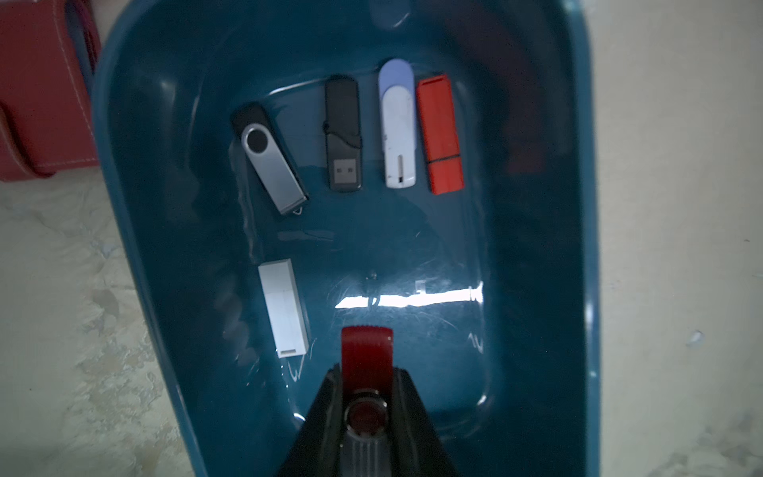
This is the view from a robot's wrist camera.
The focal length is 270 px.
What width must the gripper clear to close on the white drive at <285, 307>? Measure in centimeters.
~2 cm
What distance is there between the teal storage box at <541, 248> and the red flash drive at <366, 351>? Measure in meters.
~0.08 m
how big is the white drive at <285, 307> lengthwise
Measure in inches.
~2 in
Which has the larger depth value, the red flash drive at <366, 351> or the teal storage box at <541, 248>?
the teal storage box
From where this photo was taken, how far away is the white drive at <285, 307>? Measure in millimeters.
~159 mm
